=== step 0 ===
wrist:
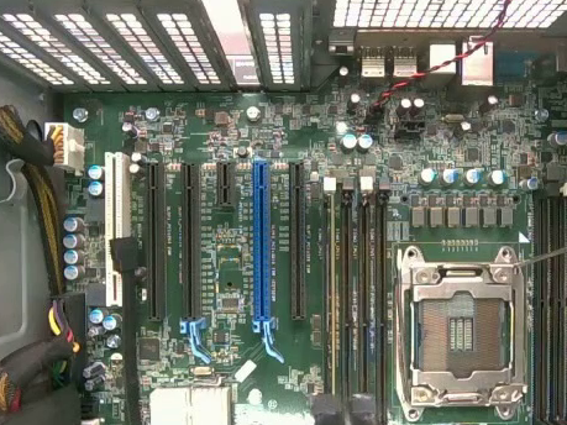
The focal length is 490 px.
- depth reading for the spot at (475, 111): 285 mm.
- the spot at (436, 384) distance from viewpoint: 269 mm.
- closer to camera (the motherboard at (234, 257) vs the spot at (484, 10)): The spot at (484, 10).
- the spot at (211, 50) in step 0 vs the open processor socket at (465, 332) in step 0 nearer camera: The spot at (211, 50) in step 0.
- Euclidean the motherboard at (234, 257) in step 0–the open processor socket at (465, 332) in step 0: 141 mm.
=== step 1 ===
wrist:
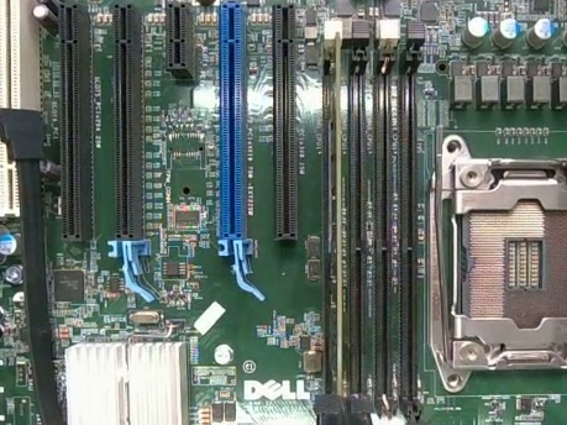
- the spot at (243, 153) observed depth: 195 mm.
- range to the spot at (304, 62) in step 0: 249 mm.
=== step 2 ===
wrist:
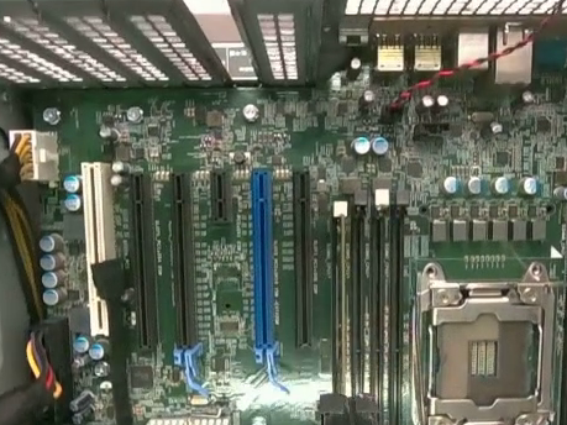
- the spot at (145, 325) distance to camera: 252 mm.
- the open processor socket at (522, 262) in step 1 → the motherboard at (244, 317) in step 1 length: 114 mm.
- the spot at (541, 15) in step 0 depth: 235 mm.
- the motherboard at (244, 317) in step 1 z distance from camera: 194 mm.
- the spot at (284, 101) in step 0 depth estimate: 291 mm.
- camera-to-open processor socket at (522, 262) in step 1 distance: 187 mm.
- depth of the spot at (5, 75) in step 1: 189 mm.
